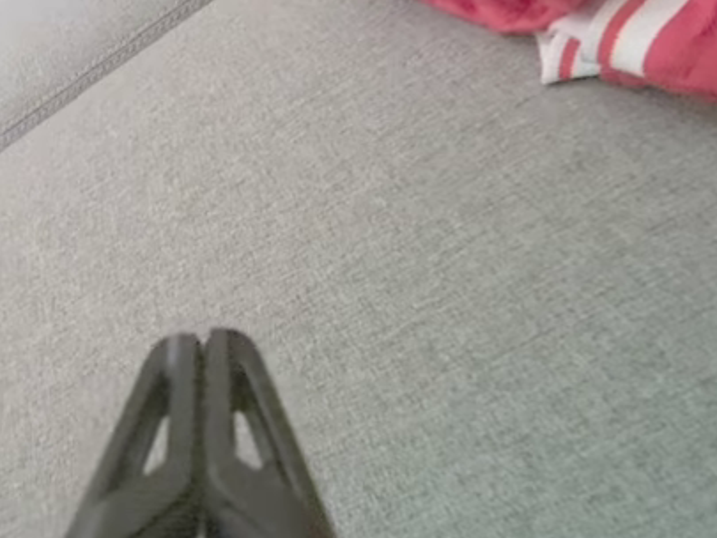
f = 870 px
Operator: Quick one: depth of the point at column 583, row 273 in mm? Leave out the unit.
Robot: 193
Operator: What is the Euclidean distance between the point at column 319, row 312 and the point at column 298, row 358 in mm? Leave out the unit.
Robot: 14
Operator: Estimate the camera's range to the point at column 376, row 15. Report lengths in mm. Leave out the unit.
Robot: 312
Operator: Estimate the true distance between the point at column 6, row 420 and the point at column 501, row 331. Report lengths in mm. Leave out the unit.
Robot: 144
